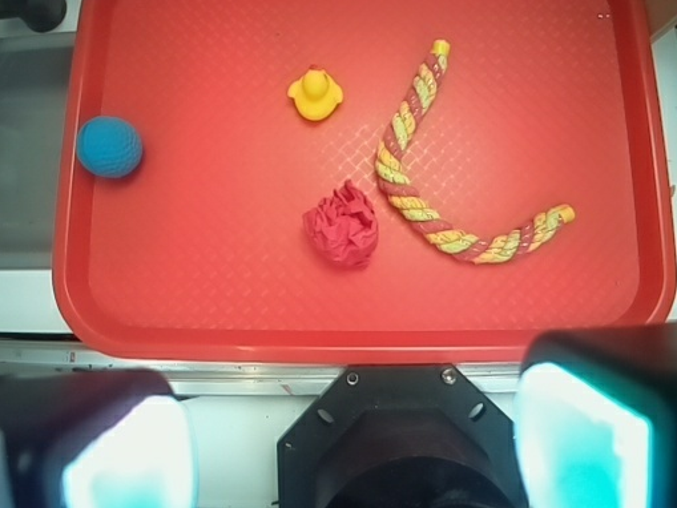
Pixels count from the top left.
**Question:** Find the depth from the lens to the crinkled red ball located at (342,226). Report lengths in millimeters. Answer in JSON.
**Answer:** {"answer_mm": 258}

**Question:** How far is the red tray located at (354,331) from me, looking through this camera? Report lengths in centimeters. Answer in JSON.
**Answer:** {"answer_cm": 28.0}

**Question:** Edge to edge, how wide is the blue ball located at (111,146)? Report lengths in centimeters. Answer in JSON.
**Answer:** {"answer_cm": 3.9}

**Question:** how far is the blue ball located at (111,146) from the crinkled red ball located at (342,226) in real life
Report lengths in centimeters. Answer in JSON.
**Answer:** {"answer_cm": 15.6}

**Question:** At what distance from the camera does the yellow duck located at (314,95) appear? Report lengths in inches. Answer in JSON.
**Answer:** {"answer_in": 11.2}

